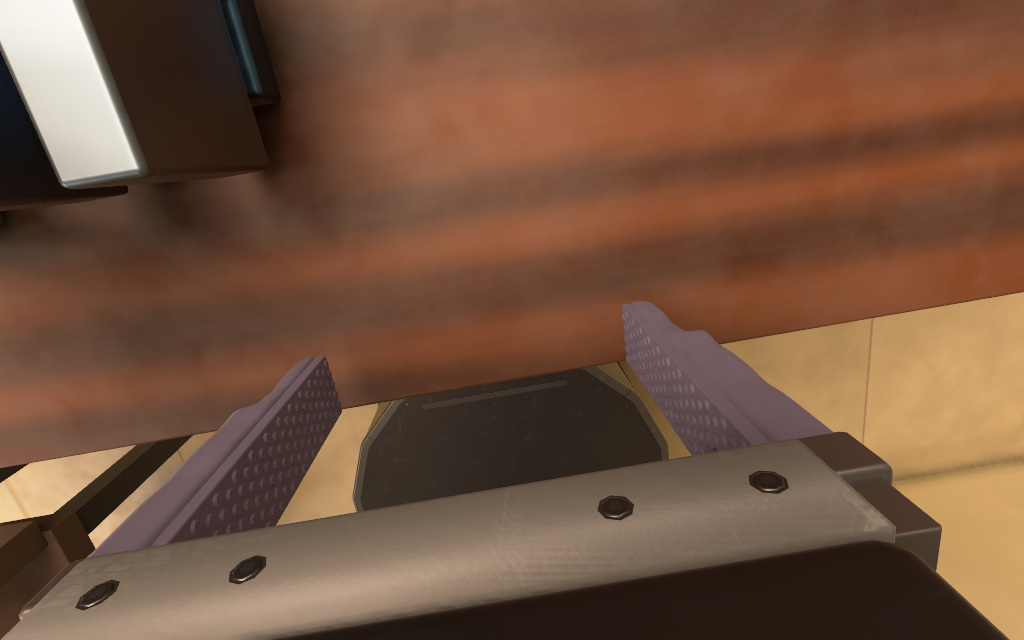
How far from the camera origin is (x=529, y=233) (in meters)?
0.201

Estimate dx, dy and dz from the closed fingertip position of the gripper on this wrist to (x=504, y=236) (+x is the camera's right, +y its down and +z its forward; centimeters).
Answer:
(0.9, -4.9, 1.6)

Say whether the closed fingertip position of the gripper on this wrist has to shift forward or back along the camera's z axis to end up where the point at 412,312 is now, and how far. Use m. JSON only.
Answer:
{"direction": "forward", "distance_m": 0.024}

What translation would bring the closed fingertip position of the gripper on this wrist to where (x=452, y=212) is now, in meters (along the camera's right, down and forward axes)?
(-0.012, -0.058, 0.012)

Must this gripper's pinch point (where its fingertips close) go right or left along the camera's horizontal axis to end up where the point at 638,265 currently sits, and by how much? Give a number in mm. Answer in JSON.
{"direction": "right", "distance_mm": 66}

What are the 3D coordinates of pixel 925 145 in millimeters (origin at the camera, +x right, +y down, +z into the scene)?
(168, -71, 198)

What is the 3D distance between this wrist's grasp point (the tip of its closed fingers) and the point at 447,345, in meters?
0.034

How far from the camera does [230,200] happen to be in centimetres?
19.1

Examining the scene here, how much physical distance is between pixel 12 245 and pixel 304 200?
11.6 cm

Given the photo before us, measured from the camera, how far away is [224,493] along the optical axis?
0.364ft

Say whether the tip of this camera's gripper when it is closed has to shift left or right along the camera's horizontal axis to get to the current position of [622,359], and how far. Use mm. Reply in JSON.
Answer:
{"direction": "right", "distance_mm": 62}

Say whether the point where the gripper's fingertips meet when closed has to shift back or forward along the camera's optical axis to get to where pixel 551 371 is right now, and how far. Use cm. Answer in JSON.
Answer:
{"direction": "forward", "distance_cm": 3.6}

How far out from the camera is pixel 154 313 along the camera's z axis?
0.203 m

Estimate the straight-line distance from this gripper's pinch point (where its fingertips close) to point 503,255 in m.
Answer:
0.046

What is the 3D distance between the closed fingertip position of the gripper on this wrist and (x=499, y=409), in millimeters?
672

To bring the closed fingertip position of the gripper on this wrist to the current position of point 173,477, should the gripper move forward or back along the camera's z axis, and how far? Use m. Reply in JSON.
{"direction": "back", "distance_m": 0.070}

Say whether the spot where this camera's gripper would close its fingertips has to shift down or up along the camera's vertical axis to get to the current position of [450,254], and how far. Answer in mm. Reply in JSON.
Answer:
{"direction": "up", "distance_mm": 42}

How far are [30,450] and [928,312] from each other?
4.780 ft

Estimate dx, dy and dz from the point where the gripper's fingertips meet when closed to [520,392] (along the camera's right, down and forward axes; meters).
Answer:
(0.027, 0.109, 0.647)

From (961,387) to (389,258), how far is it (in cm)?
149.7
